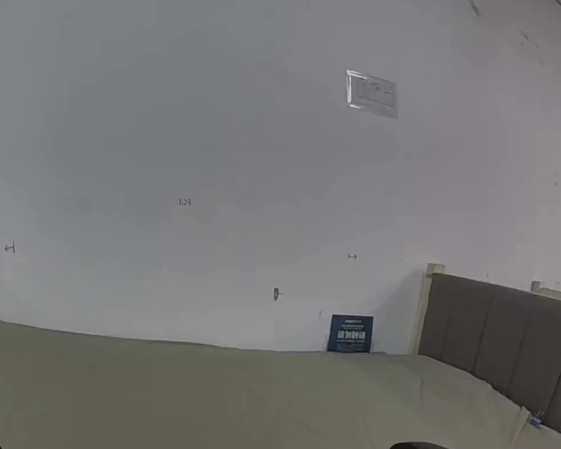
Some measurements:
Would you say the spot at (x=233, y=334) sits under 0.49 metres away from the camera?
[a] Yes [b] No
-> b
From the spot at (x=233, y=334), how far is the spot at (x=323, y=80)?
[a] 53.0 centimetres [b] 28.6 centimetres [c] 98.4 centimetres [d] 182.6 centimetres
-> c
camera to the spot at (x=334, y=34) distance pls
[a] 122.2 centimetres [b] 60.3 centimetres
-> a
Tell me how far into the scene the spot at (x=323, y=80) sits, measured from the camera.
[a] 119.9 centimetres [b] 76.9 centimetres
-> a
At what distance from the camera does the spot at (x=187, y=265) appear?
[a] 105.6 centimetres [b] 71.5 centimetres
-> a
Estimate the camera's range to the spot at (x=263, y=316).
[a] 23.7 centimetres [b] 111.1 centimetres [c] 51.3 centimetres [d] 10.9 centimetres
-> b
